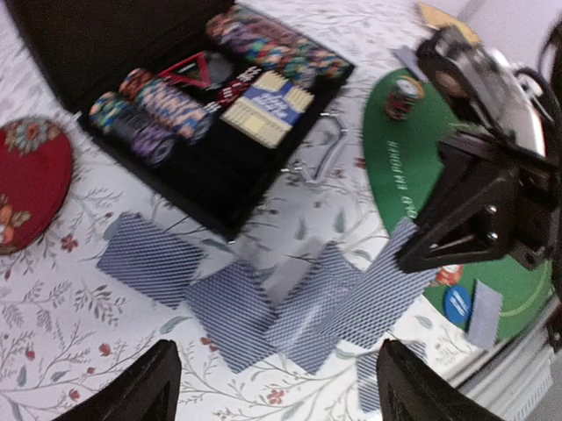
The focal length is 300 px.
> Camera distance of the round dark-red dish at x=25, y=184, in millimetres? Answer in a sentence.
It's roughly 234 millimetres from the lens.
> Depth of the point at x=529, y=162 from the viewer, in millimetres? Answer in a sentence.
It's 127 millimetres away.
> which one closer to camera, the point at x=203, y=355 or the card box at x=268, y=105? Answer in a sentence.
The point at x=203, y=355 is the nearer one.
> What's the range from the camera to the point at x=513, y=380, in millimetres? Tell me briefly.
Around 290 millimetres.
> If you measured from the camera, would the point at x=61, y=288 or the point at x=163, y=40 be closer? Answer in a sentence.
The point at x=61, y=288 is closer.
> Compute the norm of the vector from the round dark-red dish at x=25, y=184 to the point at x=513, y=380. In millimetres, please. Tell me briefly.
Estimated: 666 millimetres.
